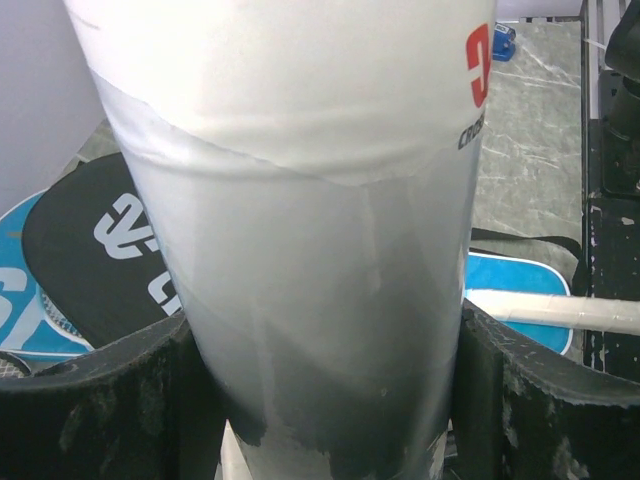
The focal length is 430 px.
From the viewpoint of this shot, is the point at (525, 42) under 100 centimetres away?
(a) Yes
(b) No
a
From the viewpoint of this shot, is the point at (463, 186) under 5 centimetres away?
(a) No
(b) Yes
a
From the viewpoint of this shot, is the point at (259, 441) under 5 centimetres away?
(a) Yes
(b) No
b
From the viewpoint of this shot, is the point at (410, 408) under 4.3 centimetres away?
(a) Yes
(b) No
b
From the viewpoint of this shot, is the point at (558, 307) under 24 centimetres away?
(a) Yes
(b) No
b
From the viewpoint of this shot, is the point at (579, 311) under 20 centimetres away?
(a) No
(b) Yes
a
